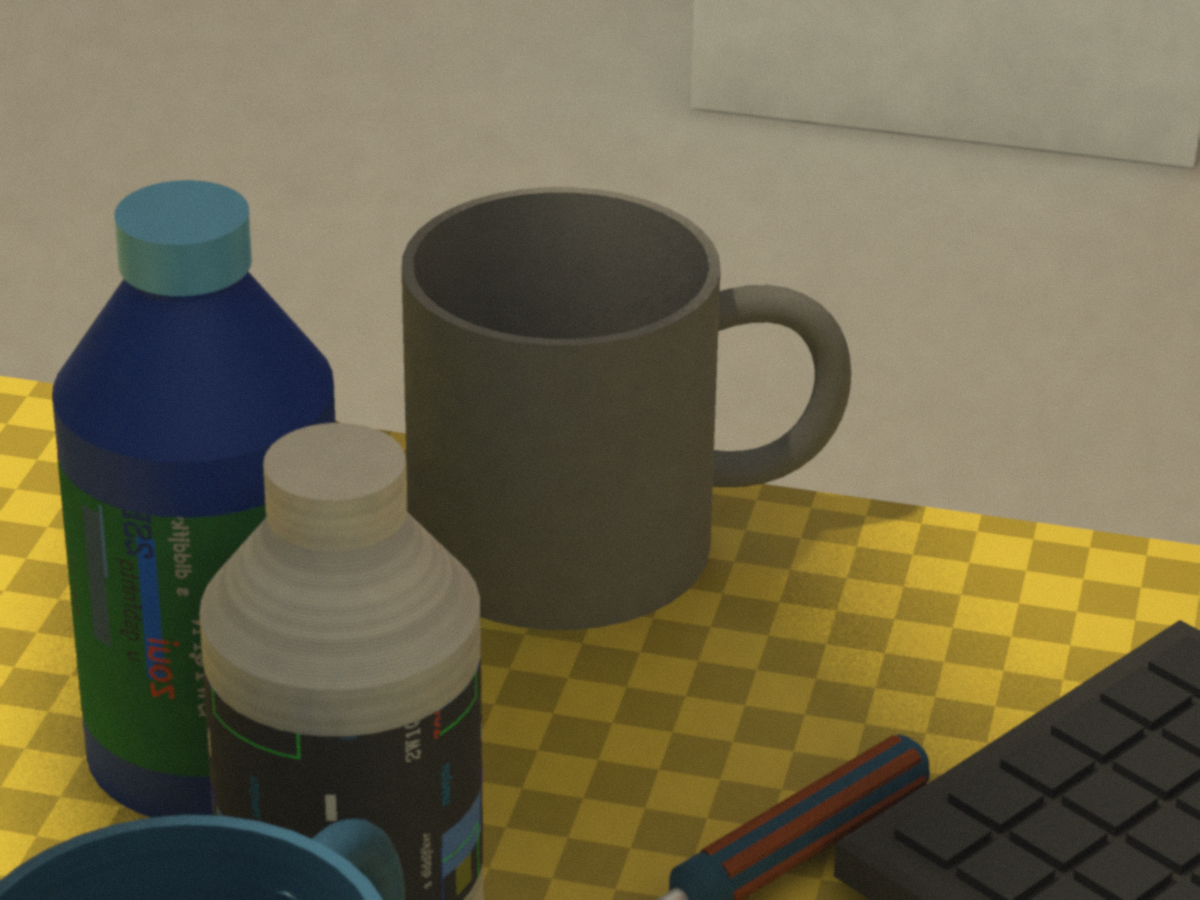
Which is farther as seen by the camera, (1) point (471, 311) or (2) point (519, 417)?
(1) point (471, 311)

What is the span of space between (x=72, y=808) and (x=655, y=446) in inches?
6.75

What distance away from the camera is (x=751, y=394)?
2092 millimetres

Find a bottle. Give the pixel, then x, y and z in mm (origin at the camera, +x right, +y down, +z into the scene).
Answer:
[169,475], at (-96, 6, 722)

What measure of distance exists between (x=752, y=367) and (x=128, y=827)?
1504mm

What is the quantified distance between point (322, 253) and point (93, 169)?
0.693 feet

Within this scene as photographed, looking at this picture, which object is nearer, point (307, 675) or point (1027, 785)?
point (307, 675)

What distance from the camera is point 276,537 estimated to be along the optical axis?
2.258 feet

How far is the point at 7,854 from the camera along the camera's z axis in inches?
30.19

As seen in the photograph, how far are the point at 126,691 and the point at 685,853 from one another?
0.452 ft

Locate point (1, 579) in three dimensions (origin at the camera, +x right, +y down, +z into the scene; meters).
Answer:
(-0.159, 0.034, 0.861)

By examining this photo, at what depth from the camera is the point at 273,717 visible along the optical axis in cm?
68.8

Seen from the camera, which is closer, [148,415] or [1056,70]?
[148,415]

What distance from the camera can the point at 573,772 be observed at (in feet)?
2.609

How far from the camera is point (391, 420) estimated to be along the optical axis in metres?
2.061

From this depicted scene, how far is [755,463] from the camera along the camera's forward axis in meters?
0.868

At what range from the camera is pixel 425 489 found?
84.4 centimetres

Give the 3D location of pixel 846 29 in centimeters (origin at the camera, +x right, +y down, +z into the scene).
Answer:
(18.0, -30.7, 236.1)
